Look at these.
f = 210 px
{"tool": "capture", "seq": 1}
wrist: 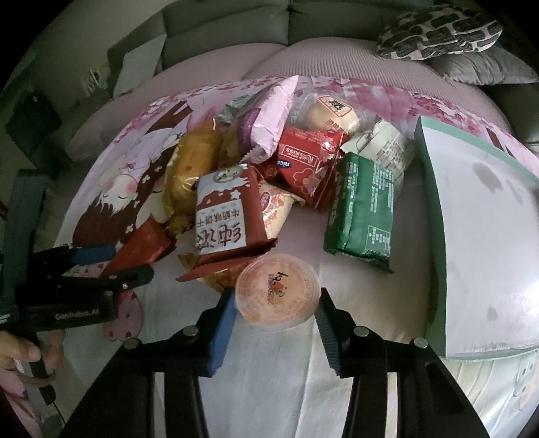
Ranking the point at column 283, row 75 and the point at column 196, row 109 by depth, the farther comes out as the point at column 283, row 75.
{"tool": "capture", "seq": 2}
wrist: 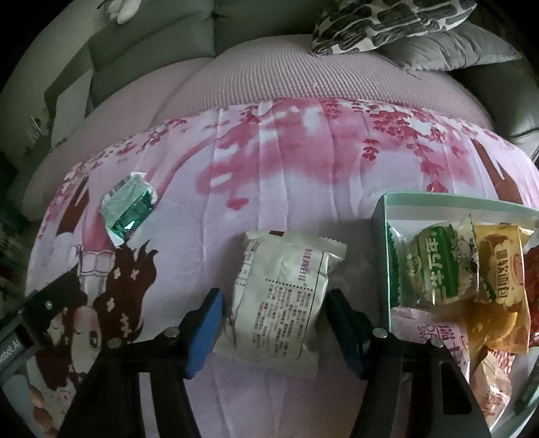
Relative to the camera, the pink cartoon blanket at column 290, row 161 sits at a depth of 17.0 centimeters.
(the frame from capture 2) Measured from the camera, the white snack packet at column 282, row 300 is 10.7 centimeters away.
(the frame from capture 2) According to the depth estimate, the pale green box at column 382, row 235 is 10.6 centimeters from the camera.
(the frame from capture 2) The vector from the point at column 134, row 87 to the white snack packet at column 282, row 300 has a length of 88.6 centimeters.
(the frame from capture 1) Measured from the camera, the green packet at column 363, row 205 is 12.6 centimeters away.
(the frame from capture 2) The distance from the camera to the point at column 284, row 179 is 16.2 centimeters.
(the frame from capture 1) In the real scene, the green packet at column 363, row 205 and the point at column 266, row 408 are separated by 15.3 centimeters, point to point.
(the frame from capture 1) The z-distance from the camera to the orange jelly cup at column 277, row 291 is 11.4 centimeters.
